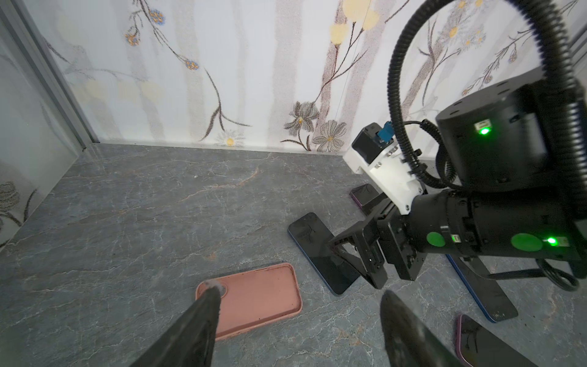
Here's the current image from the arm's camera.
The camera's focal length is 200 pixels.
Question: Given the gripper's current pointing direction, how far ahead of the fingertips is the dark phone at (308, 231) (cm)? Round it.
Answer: 25

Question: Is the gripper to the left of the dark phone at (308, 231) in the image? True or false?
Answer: true

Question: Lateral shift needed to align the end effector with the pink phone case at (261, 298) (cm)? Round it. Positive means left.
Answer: 6

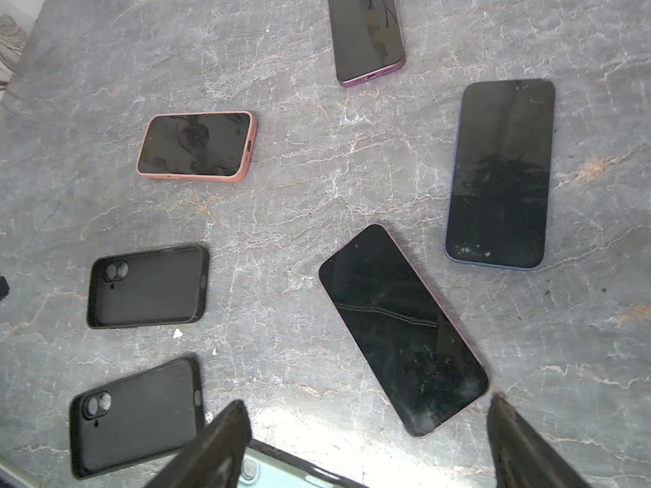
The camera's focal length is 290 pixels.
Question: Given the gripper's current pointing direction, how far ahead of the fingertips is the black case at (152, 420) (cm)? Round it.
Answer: 12

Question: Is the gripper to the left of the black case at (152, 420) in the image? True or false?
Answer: false

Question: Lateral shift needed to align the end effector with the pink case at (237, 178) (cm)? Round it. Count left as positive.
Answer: 13

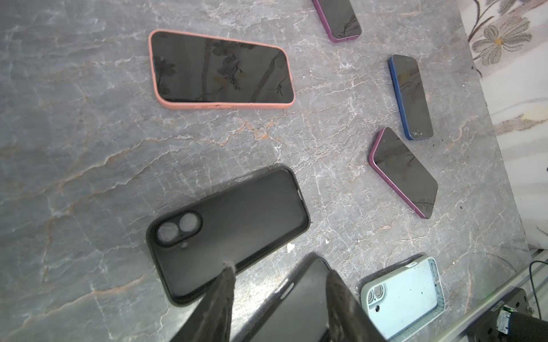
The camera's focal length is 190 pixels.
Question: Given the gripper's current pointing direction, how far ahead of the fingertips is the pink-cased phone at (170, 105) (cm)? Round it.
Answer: 13

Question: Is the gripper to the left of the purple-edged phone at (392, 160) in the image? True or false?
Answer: true

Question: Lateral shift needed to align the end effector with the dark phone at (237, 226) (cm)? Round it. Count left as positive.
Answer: 4

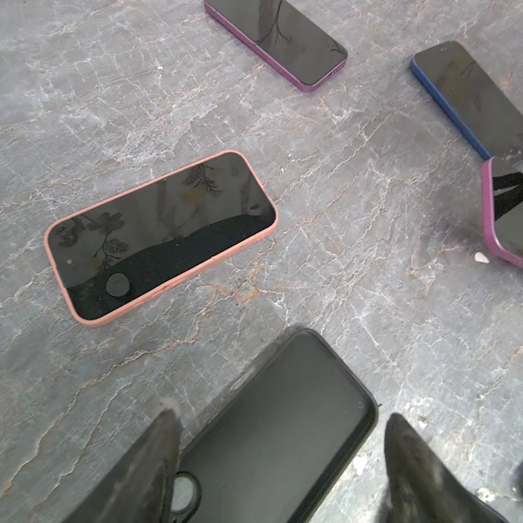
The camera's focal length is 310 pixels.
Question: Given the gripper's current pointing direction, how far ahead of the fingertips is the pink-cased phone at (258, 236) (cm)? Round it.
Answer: 15

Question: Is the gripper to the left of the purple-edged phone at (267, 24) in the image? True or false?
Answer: false

